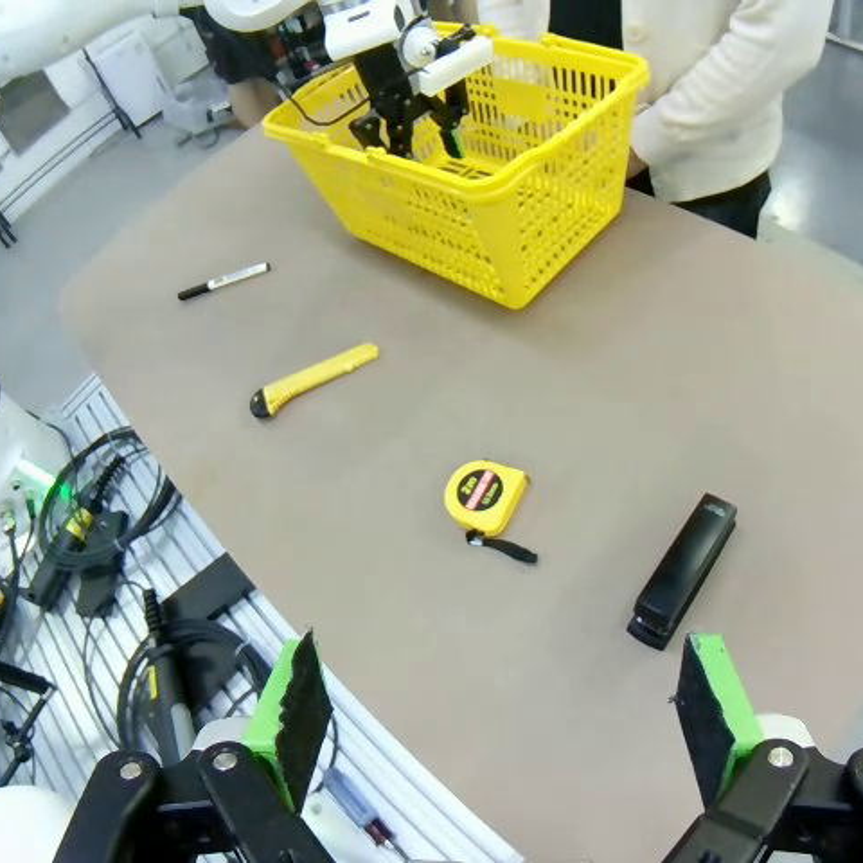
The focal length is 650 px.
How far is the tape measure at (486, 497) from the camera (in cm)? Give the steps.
Physical span ≈ 7.4 cm
Opposite edges: (482, 460), (493, 548)
Span in pixels = √((493 - 482)² + (548 - 460)²) = 89 px
Depth = focal length × physical span / span in pixels = 650 × 7.4 / 89 = 54.0 cm
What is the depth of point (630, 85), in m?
0.524
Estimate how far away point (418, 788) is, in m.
0.567
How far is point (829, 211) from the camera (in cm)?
187.9
